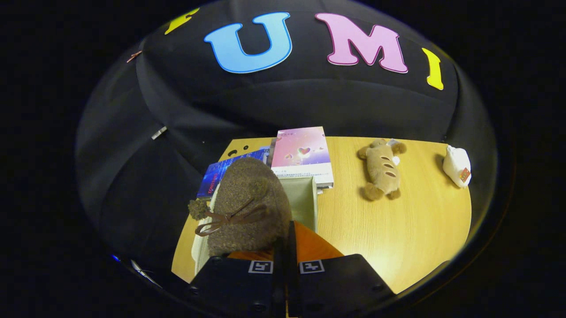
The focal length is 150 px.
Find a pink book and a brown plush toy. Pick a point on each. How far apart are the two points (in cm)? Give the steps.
Pink book: pixel (301, 156), depth: about 38.9 cm
Brown plush toy: pixel (378, 153), depth: about 38.4 cm
Offset in the image plane: about 24.2 cm
Depth offset = 38.9 - 38.4 = 0.5 cm
Total distance = sqrt(offset in the image plane^2 + depth offset^2) = sqrt(24.2^2 + 0.5^2) = 24.2 cm
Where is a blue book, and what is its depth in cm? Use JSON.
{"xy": [215, 172], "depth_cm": 50.8}
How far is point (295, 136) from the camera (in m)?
0.457
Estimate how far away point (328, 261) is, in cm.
6.4
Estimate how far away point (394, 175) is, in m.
0.324
